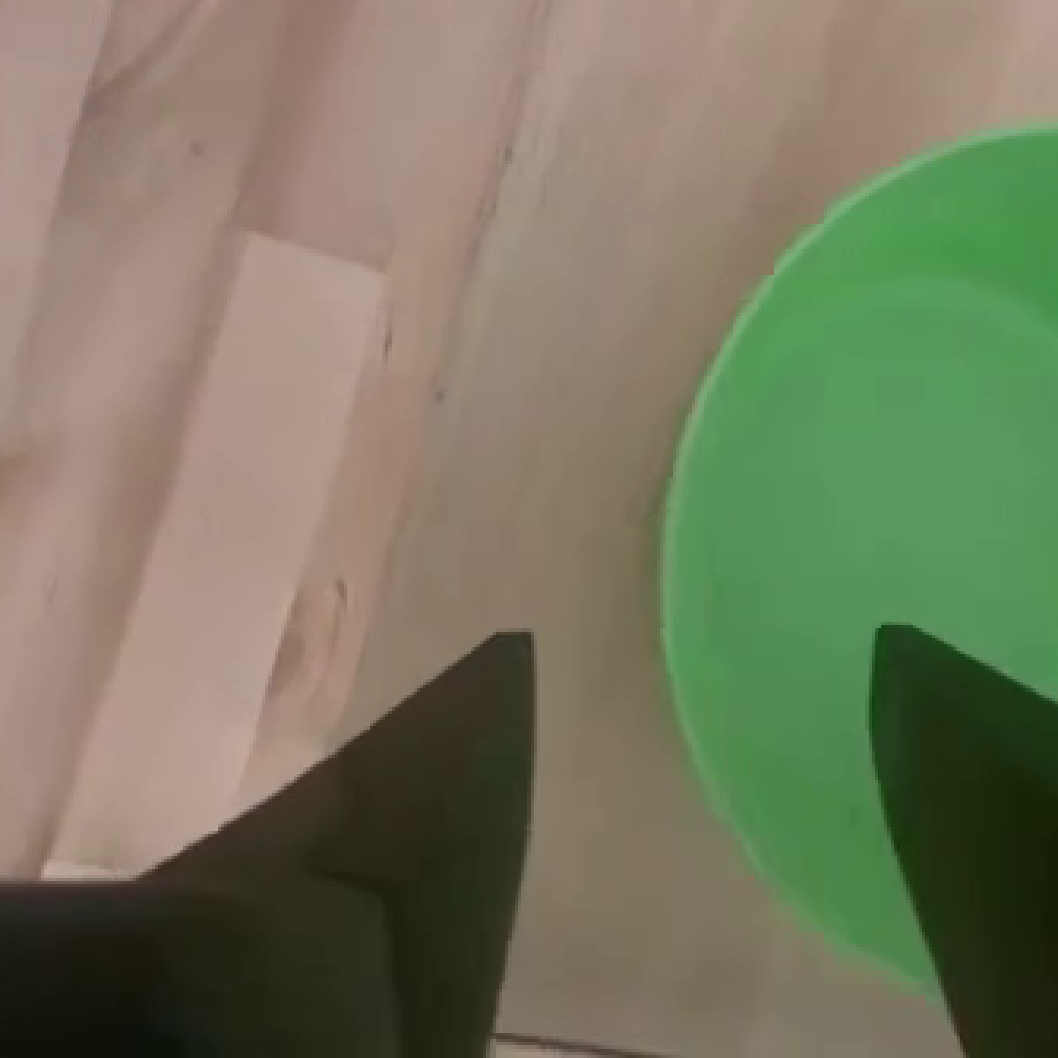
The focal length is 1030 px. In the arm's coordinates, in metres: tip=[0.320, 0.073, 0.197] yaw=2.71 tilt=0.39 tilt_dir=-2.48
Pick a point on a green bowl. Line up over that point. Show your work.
Green bowl: pixel (1050, 522)
Spot straight below the gripper: (604, 601)
Gap right in the image ≈ 0.081 m
Gap up in the image ≈ 0.013 m
Image right, in the arm's axes = (cos(yaw), sin(yaw)) = (cos(2.71), sin(2.71)) = (-0.908, 0.418)
Image up, in the arm's axes = (-sin(yaw), cos(yaw)) = (-0.418, -0.908)
Move = gap right × image right + gap up × image up = 0.081 × (-0.908, 0.418) + 0.013 × (-0.418, -0.908) = (-0.079, 0.022) m
Target = tip + move = (0.320, 0.073) + (-0.079, 0.022) = (0.241, 0.095) m
Distance to move = √((-0.079)² + 0.022²) = 0.082 m
Lined up to begin with (within 0.02 m)? 0.082 ≥ 0.02, so no
